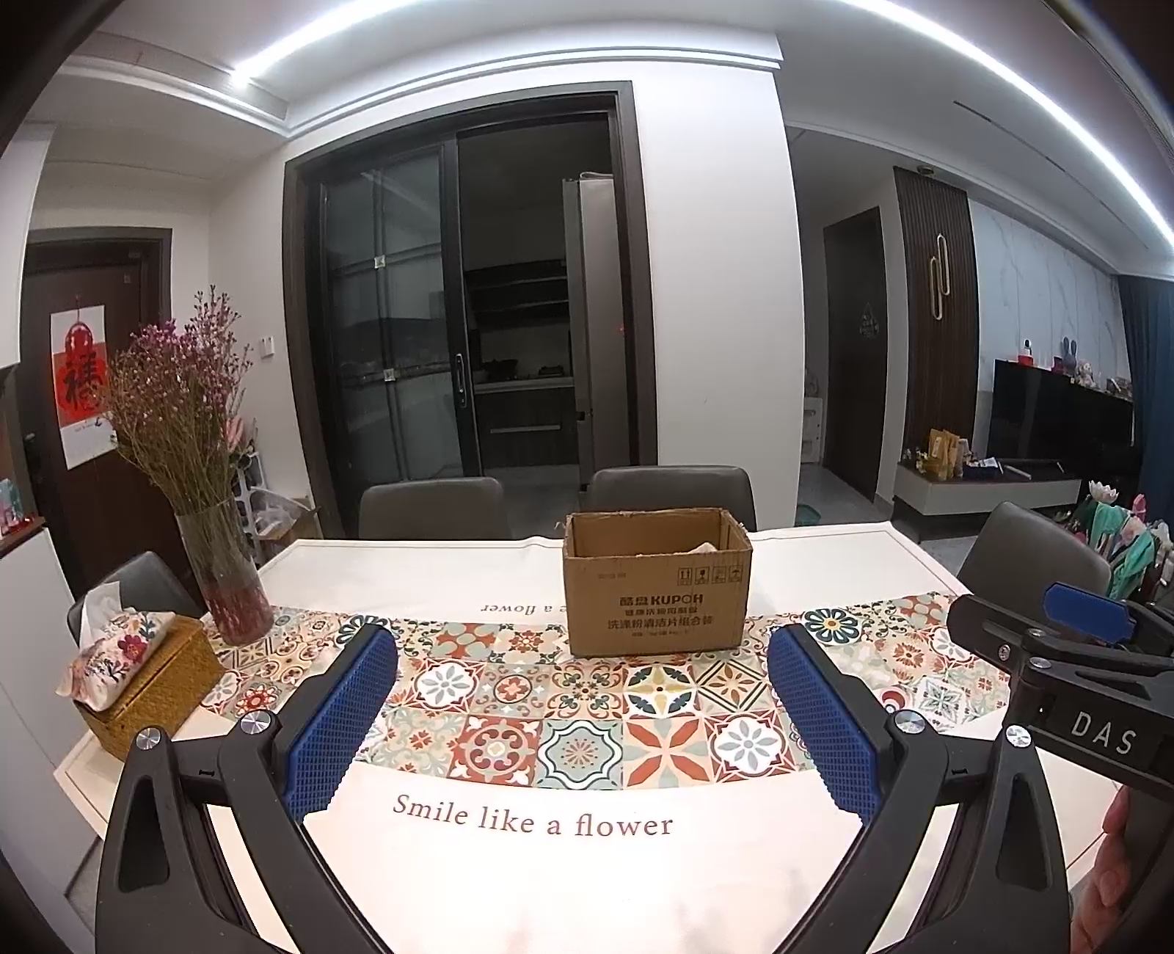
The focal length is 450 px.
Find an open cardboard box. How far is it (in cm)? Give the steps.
Pixel: (657, 591)
Endpoints: (564, 586), (749, 578)
Size in the image = sqrt((749 - 564)^2 + (586 - 578)^2) = 185 px
Actual size: about 22.9 cm
Distance from the camera = focal length * actual size / size in the image = 450 * 22.9 / 185 = 55.7 cm
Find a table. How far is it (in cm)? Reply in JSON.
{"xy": [514, 867], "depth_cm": 29.7}
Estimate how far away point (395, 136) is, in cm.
130.5
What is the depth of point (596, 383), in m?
1.858
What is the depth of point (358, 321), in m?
1.689
